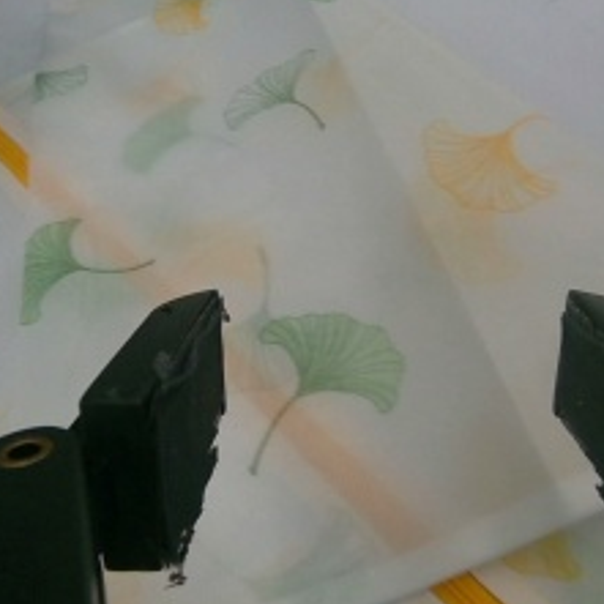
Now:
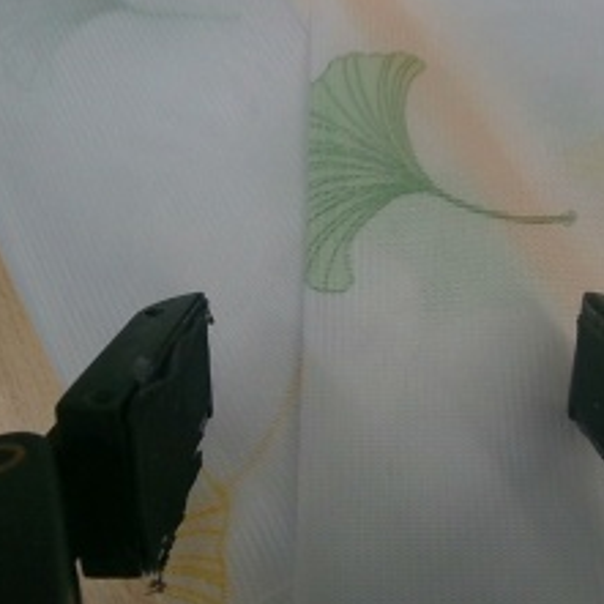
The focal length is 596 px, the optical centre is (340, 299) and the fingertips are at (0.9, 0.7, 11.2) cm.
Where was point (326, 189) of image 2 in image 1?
[30, 283]
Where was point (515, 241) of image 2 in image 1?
[125, 279]
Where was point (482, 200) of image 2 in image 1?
[108, 266]
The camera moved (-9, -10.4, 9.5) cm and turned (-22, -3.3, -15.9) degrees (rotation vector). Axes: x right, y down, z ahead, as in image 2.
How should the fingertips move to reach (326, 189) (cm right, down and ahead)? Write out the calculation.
Same point in image 1: (30, 283)
Lens distortion: small
Without the rotation = (30, 283) rotated by (22, 3.3, 15.9) degrees = (90, -45)
Disparity in x = 90 - 326 = -236 px
Pixels from centre = 90 - 340 = -250 px
Depth = (focal length * move right - pixels from centre * move ahead) / disparity = (596 * (-9) - (-250) * 9.5) / (-236) = (-5364 - (-2375)) / (-236) = -2989 / (-236) = 12.7 cm
Right of the camera = (x - centre x) * depth / focal length = (326 - 340) * 12.7 / 596 = -0.3 cm
Down from the camera = (y - centre y) * depth / focal length = (189 - 299) * 12.7 / 596 = -2.3 cm
From the fingertips = (right, down, depth) - fingertips = (-0.3, -2.3, 12.7) - (0.9, 0.7, 11.2) = (-1.2, -3.0, 1.5) cm
Between the fingers? no
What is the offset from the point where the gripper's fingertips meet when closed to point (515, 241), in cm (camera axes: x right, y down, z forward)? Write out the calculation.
Same point in image 1: (125, 279)
Lens distortion: small
Without the rotation = (125, 279) rotated by (22, 3.3, 15.9) degrees = (190, -22)
Disparity in x = 190 - 515 = -325 px
Pixels from centre = 190 - 340 = -150 px
Depth = (focal length * move right - pixels from centre * move ahead) / disparity = (596 * (-9) - (-150) * 9.5) / (-325) = (-5364 - (-1425)) / (-325) = -3939 / (-325) = 12.1 cm
Right of the camera = (x - centre x) * depth / focal length = (515 - 340) * 12.1 / 596 = 3.6 cm
Down from the camera = (y - centre y) * depth / focal length = (241 - 299) * 12.1 / 596 = -1.2 cm
From the fingertips = (right, down, depth) - fingertips = (3.6, -1.2, 12.1) - (0.9, 0.7, 11.2) = (2.7, -1.9, 0.9) cm
Between the fingers? maybe
